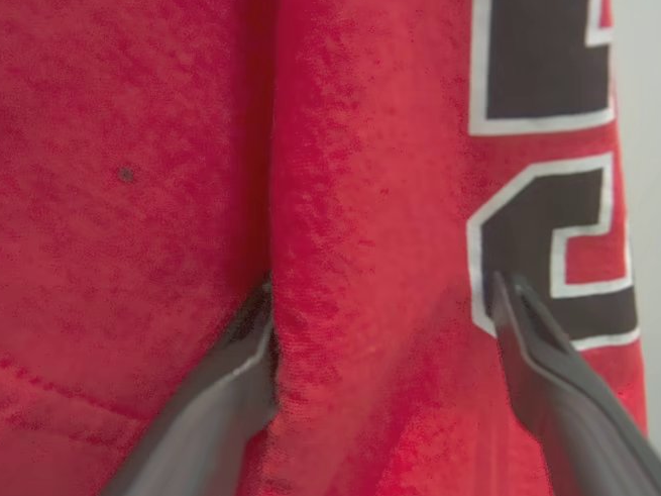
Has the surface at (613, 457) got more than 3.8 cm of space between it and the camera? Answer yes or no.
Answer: Yes.
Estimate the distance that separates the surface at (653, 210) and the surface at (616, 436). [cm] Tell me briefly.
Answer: About 56.5 cm apart.
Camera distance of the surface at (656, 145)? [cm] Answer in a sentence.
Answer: That's 50.4 cm.
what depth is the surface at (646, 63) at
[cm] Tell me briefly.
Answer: Roughly 48.5 cm from the viewpoint.
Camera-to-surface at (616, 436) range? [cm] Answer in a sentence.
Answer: It's roughly 6.4 cm from the lens.
